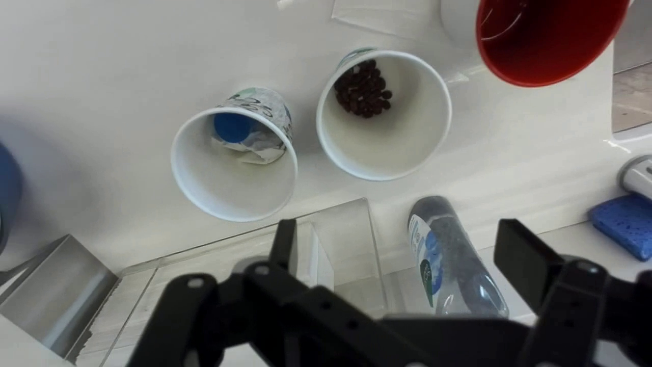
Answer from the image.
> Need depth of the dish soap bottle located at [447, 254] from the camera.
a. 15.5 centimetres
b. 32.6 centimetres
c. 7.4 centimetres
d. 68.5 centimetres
b
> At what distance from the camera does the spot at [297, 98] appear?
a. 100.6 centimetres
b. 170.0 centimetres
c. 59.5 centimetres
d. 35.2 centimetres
d
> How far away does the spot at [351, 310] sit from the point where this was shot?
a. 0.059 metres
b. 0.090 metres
b
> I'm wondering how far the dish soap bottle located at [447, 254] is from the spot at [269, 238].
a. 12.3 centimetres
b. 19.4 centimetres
b
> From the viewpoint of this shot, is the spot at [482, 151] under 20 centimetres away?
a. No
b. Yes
a
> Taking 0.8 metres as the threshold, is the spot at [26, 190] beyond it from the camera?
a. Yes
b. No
b
